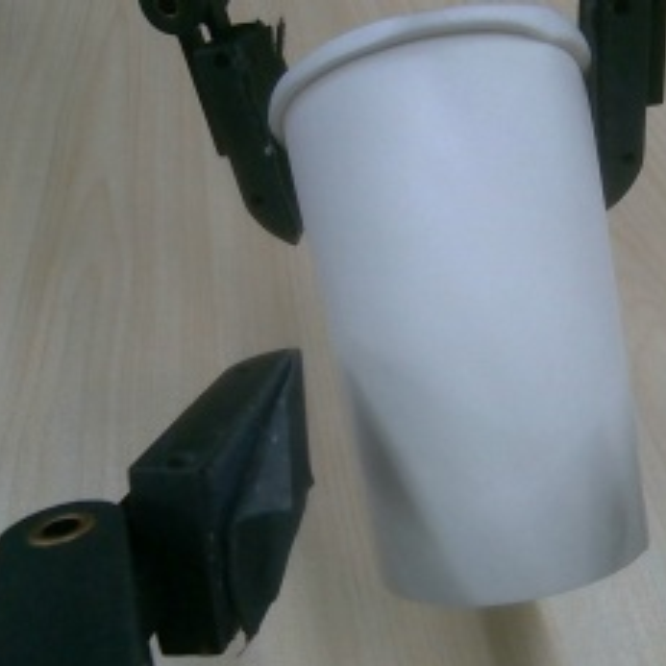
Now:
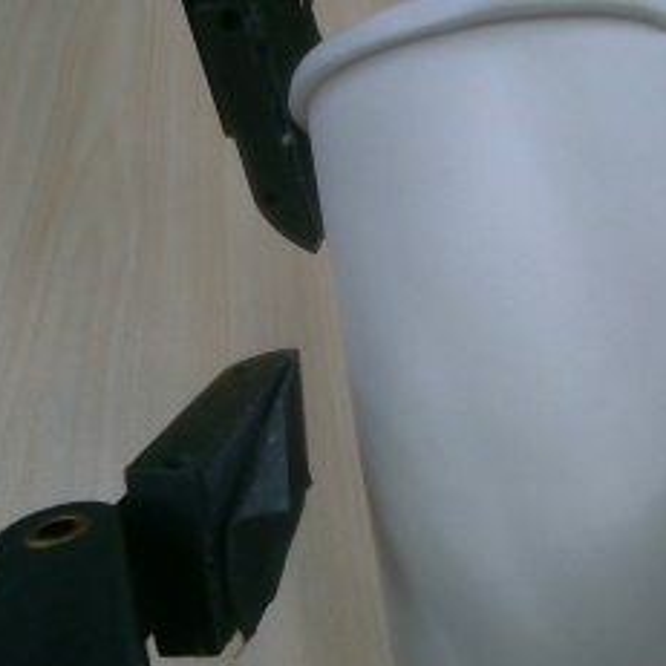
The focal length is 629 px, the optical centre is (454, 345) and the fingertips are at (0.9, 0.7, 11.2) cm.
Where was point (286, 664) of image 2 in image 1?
[287, 652]
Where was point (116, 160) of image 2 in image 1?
[110, 205]
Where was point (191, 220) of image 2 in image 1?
[180, 253]
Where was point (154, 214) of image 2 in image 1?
[146, 250]
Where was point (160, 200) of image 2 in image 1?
[150, 237]
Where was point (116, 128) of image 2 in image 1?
[109, 178]
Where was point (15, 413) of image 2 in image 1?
[27, 430]
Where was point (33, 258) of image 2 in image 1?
[38, 295]
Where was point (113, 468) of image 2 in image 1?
[118, 473]
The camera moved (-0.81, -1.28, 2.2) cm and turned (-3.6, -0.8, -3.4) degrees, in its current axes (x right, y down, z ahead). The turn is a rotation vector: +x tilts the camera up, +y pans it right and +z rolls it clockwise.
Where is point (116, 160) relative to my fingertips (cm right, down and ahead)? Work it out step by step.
In image 1: (110, 205)
Lens distortion: small
Without the rotation = (110, 205) rotated by (3.6, 0.8, 3.4) degrees = (126, 144)
Disparity in y = 144 − 160 = -16 px
Pixels from centre = 144 − 345 = -201 px
Depth = (focal length × move down − pixels from centre × move ahead) / disparity = (629 × (-1.28) − (-201) × 2.2) / (-16) = (-805.12 − (-442.2)) / (-16) = -362.92 / (-16) = 22.7 cm
Right of the camera ≈ -12.3 cm
Down from the camera ≈ -6.8 cm
Offset = (right, down, depth) − fingertips = (-12.3, -6.8, 22.7) − (0.9, 0.7, 11.2) = (-13.2, -7.5, 11.5) cm
Between the fingers? no
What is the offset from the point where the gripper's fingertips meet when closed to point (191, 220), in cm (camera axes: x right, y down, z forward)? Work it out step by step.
In image 1: (180, 253)
Lens distortion: small
Without the rotation = (180, 253) rotated by (3.6, 0.8, 3.4) degrees = (194, 197)
Disparity in y = 197 − 220 = -23 px
Pixels from centre = 197 − 345 = -148 px
Depth = (focal length × move down − pixels from centre × move ahead) / disparity = (629 × (-1.28) − (-148) × 2.2) / (-23) = (-805.12 − (-325.6)) / (-23) = -479.52 / (-23) = 20.8 cm
Right of the camera = (x − centre x) × depth / focal length = (191 − 454) × 20.8 / 629 = -8.7 cm
Down from the camera = (y − centre y) × depth / focal length = (220 − 345) × 20.8 / 629 = -4.1 cm
Offset = (right, down, depth) − fingertips = (-8.7, -4.1, 20.8) − (0.9, 0.7, 11.2) = (-9.6, -4.8, 9.6) cm
Between the fingers? no
